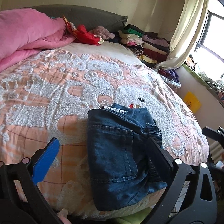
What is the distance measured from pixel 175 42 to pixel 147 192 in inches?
84.30

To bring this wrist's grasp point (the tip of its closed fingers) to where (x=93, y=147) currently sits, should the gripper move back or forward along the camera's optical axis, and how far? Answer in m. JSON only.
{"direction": "forward", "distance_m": 0.036}

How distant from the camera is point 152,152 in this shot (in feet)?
0.313

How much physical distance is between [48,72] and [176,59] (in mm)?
1864

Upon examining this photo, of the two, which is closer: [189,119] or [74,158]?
[74,158]

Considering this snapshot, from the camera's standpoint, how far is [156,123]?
31.6cm

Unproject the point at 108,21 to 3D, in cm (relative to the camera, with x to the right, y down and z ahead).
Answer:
(-2.0, -163.6, 140.8)

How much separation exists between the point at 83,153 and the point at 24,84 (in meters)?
0.278

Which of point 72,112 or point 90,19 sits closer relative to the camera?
point 72,112

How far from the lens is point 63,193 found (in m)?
0.131

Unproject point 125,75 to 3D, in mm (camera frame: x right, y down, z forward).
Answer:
(65, -174, 489)

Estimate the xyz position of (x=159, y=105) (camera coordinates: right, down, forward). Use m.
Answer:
(0.199, -0.026, 0.412)

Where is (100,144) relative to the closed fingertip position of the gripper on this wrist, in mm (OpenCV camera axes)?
(-5, 22, 41)

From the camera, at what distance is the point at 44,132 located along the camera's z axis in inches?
7.13

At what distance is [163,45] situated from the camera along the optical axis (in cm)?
150.4

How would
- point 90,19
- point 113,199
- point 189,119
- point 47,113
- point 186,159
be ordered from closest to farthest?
point 113,199, point 47,113, point 186,159, point 189,119, point 90,19

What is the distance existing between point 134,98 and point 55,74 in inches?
11.69

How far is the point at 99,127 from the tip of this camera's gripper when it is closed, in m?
0.057

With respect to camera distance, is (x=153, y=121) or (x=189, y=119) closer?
(x=153, y=121)

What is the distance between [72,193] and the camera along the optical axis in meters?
0.137

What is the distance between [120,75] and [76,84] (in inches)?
8.87

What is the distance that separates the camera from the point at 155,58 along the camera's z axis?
5.247 ft

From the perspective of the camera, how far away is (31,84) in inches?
9.97

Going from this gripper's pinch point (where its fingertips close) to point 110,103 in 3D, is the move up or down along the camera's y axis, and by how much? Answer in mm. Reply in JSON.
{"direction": "up", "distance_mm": 58}

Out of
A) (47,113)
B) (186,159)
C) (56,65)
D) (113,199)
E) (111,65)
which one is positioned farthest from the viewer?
(111,65)

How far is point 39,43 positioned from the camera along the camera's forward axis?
0.399 metres

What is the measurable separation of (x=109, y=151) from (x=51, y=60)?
0.449 meters
